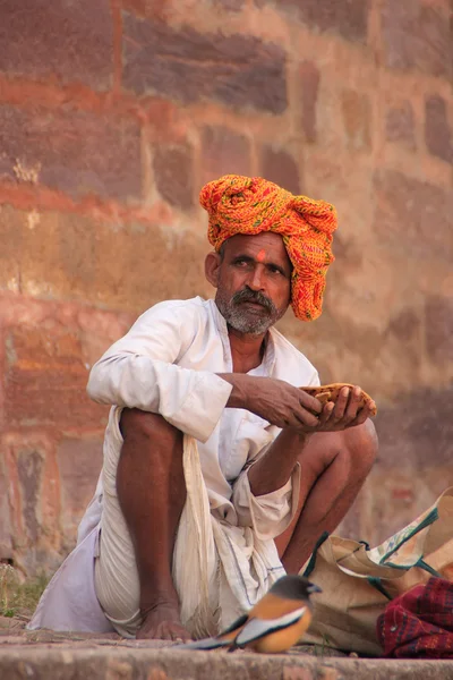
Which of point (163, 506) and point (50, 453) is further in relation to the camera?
point (50, 453)

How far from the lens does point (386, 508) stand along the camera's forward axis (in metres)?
12.0

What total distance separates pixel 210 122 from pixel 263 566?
13.5 ft

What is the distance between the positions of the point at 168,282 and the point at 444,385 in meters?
2.59

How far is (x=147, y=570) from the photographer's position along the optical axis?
6.48m

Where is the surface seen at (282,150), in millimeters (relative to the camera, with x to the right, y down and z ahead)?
(269, -911, 11383)

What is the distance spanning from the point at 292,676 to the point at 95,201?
527 centimetres

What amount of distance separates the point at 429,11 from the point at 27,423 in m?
4.16

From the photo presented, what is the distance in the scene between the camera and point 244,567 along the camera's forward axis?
6.73 m

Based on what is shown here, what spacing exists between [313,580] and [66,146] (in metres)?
3.77

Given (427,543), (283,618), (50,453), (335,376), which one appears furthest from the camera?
(335,376)

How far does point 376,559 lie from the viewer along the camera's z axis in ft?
22.0

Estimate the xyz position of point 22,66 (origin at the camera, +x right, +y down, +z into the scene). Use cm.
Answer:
(-83, -110, 958)

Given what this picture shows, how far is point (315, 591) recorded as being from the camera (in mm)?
5277

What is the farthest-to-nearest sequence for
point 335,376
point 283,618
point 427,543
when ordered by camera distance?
point 335,376
point 427,543
point 283,618

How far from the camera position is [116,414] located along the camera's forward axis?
6.63 metres

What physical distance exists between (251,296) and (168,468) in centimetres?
130

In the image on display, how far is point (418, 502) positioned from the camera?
40.1 feet

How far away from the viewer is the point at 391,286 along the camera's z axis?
480 inches

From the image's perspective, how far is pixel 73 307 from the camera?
32.1 feet

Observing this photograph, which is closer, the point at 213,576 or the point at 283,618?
the point at 283,618

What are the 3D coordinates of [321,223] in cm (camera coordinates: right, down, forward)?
(32, -39, 791)

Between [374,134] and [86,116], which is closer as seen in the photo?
[86,116]
